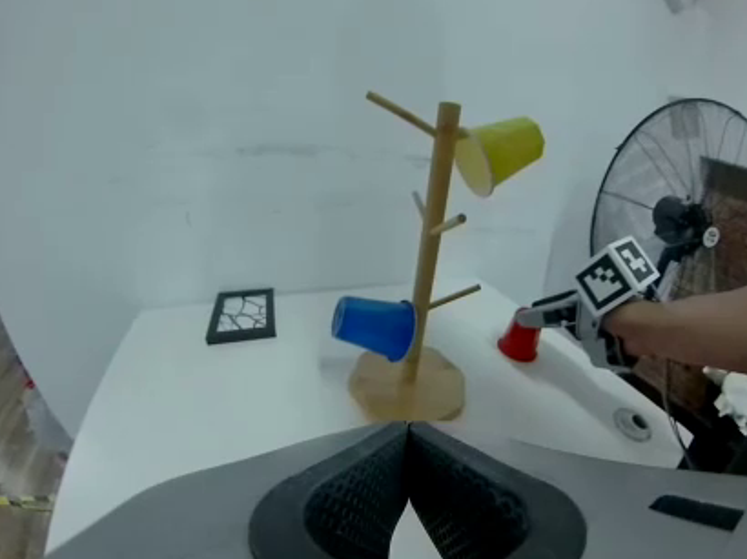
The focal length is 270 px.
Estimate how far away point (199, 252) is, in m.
0.447
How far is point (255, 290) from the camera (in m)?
0.525
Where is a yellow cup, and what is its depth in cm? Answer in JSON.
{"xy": [492, 152], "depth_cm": 22.6}
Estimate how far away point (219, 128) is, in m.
0.376
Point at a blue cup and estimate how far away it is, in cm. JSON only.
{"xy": [379, 326], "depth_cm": 28.6}
